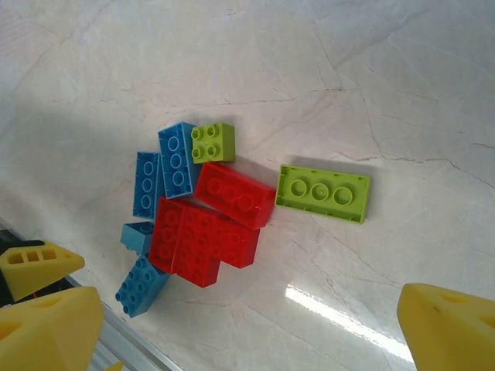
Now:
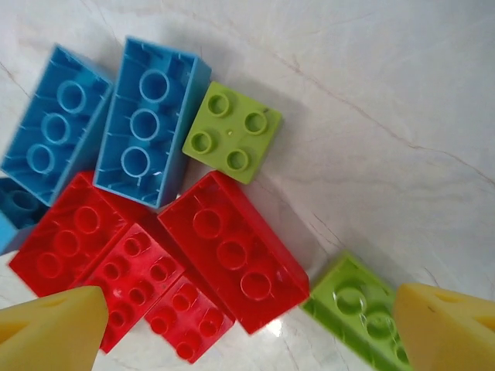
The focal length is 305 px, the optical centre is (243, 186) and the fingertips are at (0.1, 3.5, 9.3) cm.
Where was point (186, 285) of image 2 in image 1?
[219, 223]
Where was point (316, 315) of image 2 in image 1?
[286, 205]
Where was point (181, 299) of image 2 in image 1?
[218, 231]
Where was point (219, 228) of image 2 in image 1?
[219, 185]
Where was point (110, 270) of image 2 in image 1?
[187, 237]
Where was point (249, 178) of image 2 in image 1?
[222, 156]
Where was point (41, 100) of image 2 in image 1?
[139, 177]
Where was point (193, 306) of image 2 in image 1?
[225, 232]
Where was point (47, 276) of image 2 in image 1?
[164, 257]
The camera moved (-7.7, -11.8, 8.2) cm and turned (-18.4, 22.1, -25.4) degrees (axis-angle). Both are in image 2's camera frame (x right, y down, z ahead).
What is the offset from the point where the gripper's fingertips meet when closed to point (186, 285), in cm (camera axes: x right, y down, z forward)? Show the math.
Same point in image 1: (219, 223)
Lens distortion: small
With the camera's turn undone = (219, 223) rotated by (18.4, -22.1, 25.4) degrees = (99, 80)
Disparity in y = 80 - 285 = -205 px
Pixels from centre = 80 - 186 = -106 px
Depth = (focal length * move down - pixels from centre * move ahead) / disparity = (305 * (-11.8) - (-106) * 8.2) / (-205) = (-3599 - (-869.2)) / (-205) = -2729.8 / (-205) = 13.3 cm
Right of the camera = (x - centre x) * depth / focal length = (186 - 243) * 13.3 / 305 = -2.5 cm
Down from the camera = (y - centre y) * depth / focal length = (285 - 186) * 13.3 / 305 = 4.3 cm
From the fingertips = (right, down, depth) - fingertips = (-2.5, 4.3, 13.3) - (0.1, 3.5, 9.3) = (-2.6, 0.8, 4.0) cm
Between the fingers? no
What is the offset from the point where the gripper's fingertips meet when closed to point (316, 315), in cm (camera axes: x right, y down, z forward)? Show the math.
Same point in image 1: (286, 205)
Lens distortion: small
With the camera's turn undone = (286, 205) rotated by (18.4, -22.1, 25.4) degrees = (179, 97)
Disparity in y = 97 - 315 = -218 px
Pixels from centre = 97 - 186 = -89 px
Depth = (focal length * move down - pixels from centre * move ahead) / disparity = (305 * (-11.8) - (-89) * 8.2) / (-218) = (-3599 - (-729.8)) / (-218) = -2869.2 / (-218) = 13.2 cm
Right of the camera = (x - centre x) * depth / focal length = (316 - 243) * 13.2 / 305 = 3.2 cm
Down from the camera = (y - centre y) * depth / focal length = (315 - 186) * 13.2 / 305 = 5.6 cm
From the fingertips = (right, down, depth) - fingertips = (3.2, 5.6, 13.2) - (0.1, 3.5, 9.3) = (3.1, 2.1, 3.9) cm
Between the fingers? no
